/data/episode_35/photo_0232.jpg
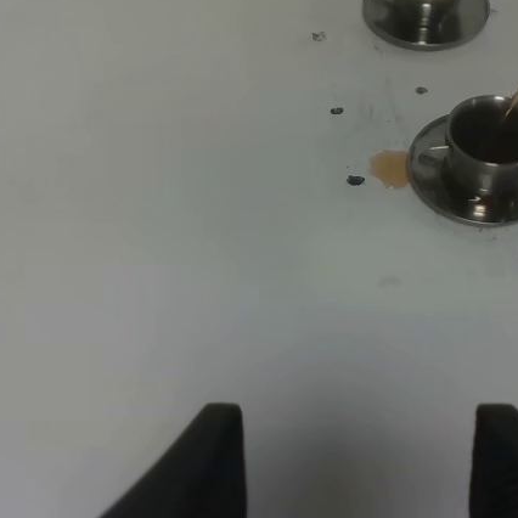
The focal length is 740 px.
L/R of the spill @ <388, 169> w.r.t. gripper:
right
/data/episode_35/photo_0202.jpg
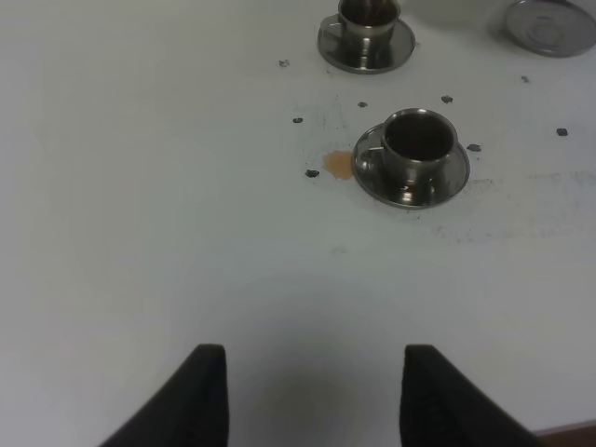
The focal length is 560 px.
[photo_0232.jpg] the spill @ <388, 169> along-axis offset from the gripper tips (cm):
34.1
